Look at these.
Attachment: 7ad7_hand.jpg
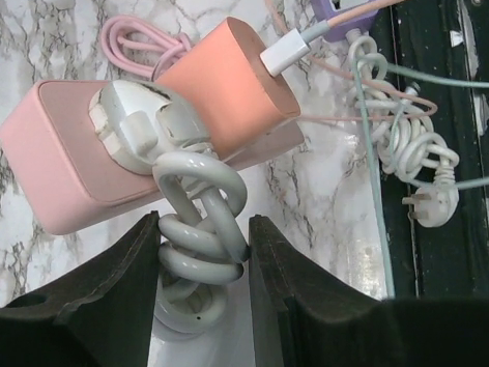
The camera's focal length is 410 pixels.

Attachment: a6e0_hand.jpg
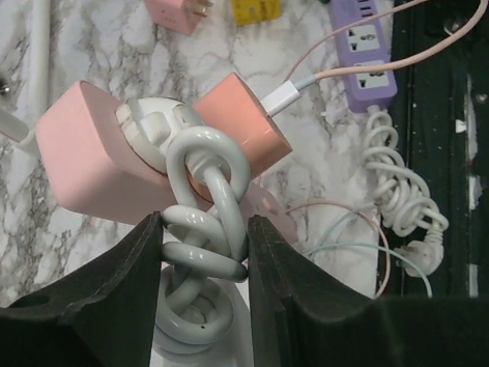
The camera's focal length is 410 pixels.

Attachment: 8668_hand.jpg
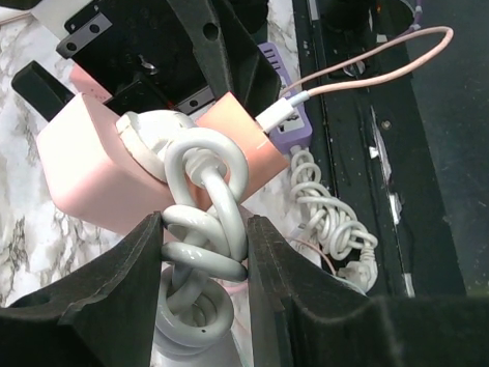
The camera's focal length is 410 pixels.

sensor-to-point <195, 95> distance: 27.0 cm
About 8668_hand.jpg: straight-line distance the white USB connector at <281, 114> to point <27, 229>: 45.3 cm
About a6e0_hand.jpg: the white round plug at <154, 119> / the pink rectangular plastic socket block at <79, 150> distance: 2.7 cm
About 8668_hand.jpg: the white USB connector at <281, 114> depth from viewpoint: 17.8 cm
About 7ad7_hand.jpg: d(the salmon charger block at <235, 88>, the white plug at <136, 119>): 3.8 cm
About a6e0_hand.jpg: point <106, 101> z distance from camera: 14.8 cm
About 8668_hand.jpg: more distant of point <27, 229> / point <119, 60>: Point <27, 229>
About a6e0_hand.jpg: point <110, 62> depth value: 53.3 cm
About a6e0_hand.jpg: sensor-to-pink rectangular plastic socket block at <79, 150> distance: 13.2 cm
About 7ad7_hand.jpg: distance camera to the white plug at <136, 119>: 11.8 cm
